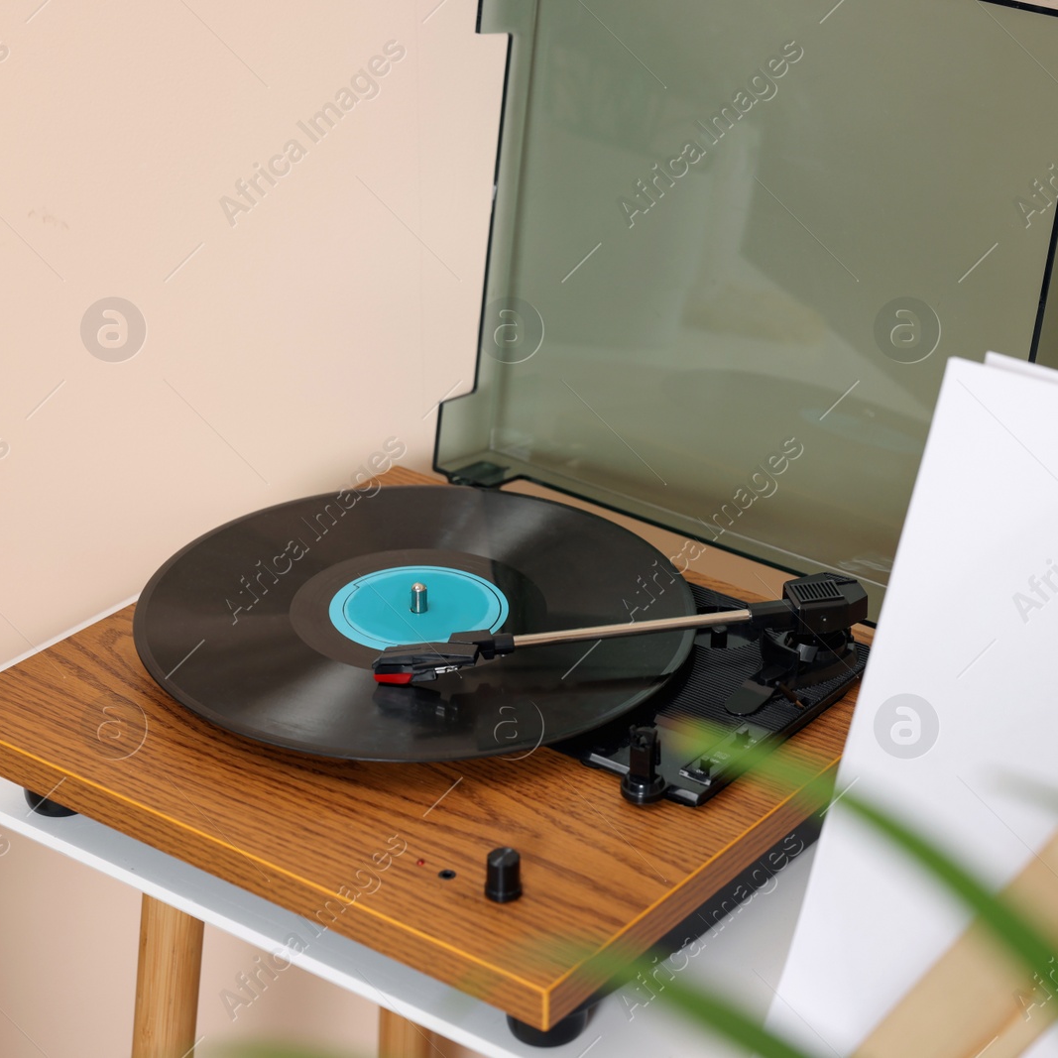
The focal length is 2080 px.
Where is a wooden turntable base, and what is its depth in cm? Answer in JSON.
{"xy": [389, 819], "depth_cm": 101.8}
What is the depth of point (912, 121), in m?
1.209
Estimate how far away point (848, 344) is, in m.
1.275
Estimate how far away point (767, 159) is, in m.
1.274
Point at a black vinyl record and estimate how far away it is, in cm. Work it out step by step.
Pixel: (364, 547)
Edge pixels: (135, 629), (692, 610)
Span in the image = √((692 - 135)² + (629 - 610)²) = 557 px
Real span ≈ 30.8 cm
Distance from the camera = focal length · real span / span in the image = 2080 · 30.8 / 557 = 115.0 cm
